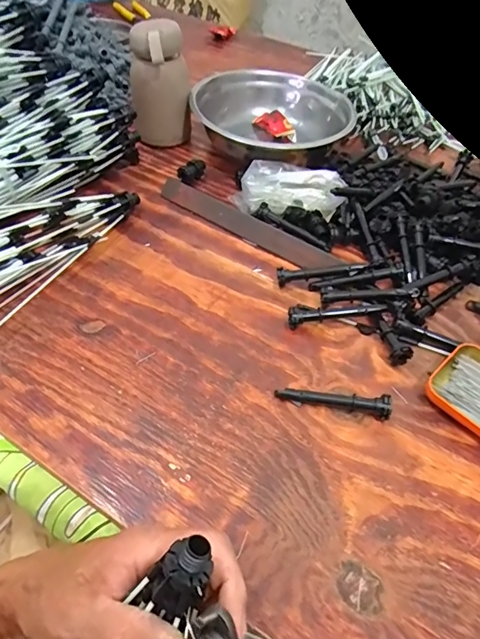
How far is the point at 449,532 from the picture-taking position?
329mm

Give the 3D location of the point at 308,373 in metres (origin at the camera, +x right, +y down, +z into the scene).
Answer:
(0.062, 0.049, 0.414)

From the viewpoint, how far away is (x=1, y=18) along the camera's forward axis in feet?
1.543

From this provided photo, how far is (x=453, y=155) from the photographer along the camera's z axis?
0.701 metres

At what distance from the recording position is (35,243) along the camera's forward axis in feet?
1.524

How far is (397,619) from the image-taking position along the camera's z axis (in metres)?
0.292

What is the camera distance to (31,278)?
1.520 feet

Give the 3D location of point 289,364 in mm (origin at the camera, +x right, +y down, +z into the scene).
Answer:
(45, 41, 419)

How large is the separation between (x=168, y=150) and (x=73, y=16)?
1.232 ft

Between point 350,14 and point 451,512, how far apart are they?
1.932 m

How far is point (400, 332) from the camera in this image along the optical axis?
0.441 m

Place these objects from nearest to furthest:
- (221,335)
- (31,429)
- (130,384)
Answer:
(31,429), (130,384), (221,335)

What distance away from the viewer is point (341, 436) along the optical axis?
375mm

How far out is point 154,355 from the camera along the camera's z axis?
416 millimetres

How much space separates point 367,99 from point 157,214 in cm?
43.1

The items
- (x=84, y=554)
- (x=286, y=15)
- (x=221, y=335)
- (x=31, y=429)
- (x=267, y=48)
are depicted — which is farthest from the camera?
(x=286, y=15)

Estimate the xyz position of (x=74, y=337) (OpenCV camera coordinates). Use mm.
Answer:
(-154, 17, 424)

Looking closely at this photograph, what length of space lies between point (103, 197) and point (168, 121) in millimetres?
195

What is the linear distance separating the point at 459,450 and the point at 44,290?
40.6 cm

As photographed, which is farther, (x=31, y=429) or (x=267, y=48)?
(x=267, y=48)

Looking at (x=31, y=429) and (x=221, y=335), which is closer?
(x=31, y=429)

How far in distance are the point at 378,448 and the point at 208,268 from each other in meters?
0.252

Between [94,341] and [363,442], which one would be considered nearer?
[363,442]
